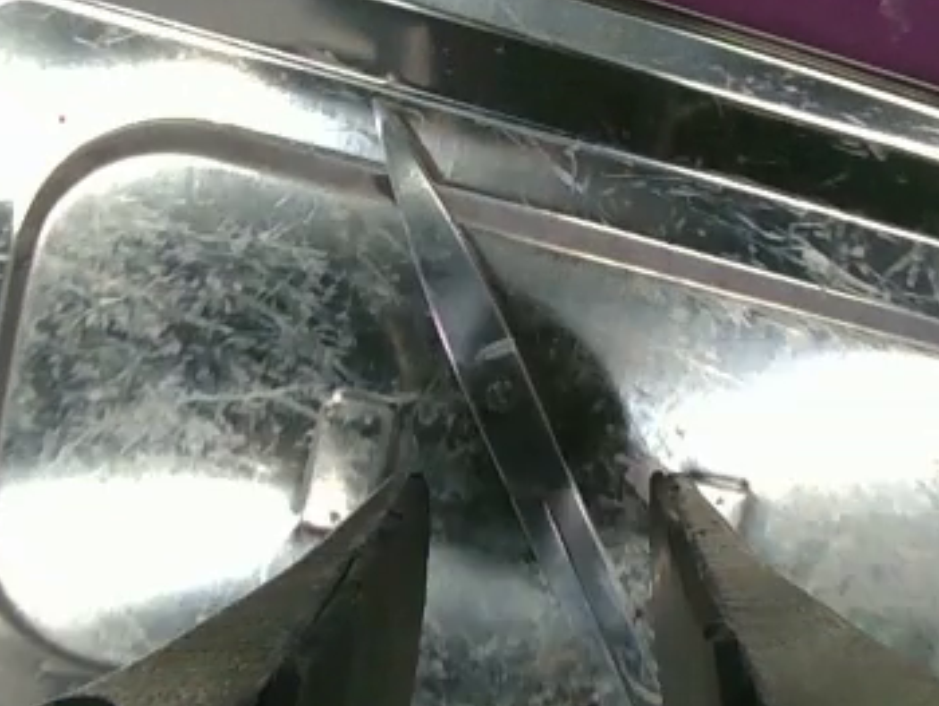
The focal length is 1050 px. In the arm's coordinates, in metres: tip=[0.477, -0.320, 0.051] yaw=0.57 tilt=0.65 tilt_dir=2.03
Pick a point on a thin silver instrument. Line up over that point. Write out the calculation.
Thin silver instrument: at (470, 326)
Where the gripper would land: (536, 437)
Offset right in the picture ≈ -0.010 m
Offset up in the picture ≈ 0.020 m
Picture right, in the arm's axes = (cos(yaw), sin(yaw)) = (cos(0.57), sin(0.57)) = (0.842, 0.540)
Picture up, in the arm's axes = (-sin(yaw), cos(yaw)) = (-0.540, 0.842)
Move = offset right × picture right + offset up × picture up = -0.010 × (0.842, 0.540) + 0.020 × (-0.540, 0.842) = (-0.019, 0.011) m
Goal = tip + move = (0.477, -0.320) + (-0.019, 0.011) = (0.458, -0.309) m
Length of the move = √((-0.019)² + 0.011²) = 0.022 m
Lined up before moving (within 0.02 m)? 0.022 ≥ 0.02, so no
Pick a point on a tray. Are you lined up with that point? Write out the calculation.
Tray: at (84, 334)
Where the gripper would land: (536, 437)
Offset right in the picture ≈ -0.070 m
Offset up in the picture ≈ 0.019 m
Picture right, in the arm's axes = (cos(yaw), sin(yaw)) = (cos(0.57), sin(0.57)) = (0.842, 0.540)
Picture up, in the arm's axes = (-sin(yaw), cos(yaw)) = (-0.540, 0.842)
Move = offset right × picture right + offset up × picture up = -0.070 × (0.842, 0.540) + 0.019 × (-0.540, 0.842) = (-0.069, -0.022) m
Goal = tip + move = (0.477, -0.320) + (-0.069, -0.022) = (0.408, -0.342) m
Length of the move = √((-0.069)² + (-0.022)²) = 0.072 m
Lined up (within 0.02 m)? 0.072 ≥ 0.02, so no
